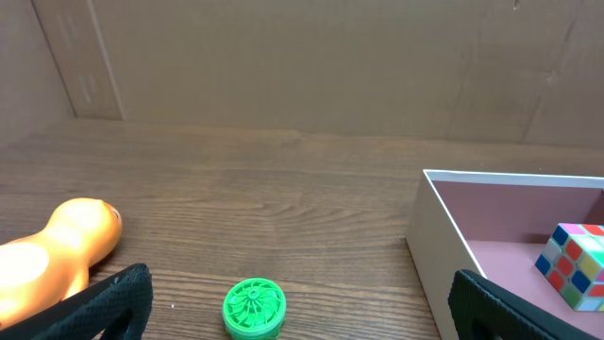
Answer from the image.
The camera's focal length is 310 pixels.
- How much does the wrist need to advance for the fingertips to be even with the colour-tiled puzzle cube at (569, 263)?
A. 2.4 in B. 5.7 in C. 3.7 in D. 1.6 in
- B. 5.7 in
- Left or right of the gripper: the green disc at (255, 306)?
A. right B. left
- B. left
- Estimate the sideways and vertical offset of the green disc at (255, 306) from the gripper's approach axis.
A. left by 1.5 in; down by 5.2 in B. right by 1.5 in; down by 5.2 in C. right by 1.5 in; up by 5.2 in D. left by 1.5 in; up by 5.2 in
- A. left by 1.5 in; down by 5.2 in
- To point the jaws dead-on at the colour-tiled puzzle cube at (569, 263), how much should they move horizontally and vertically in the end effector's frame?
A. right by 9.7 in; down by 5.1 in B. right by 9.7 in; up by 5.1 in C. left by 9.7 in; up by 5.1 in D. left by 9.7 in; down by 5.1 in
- A. right by 9.7 in; down by 5.1 in
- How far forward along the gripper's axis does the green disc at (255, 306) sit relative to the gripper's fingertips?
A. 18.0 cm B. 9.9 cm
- B. 9.9 cm
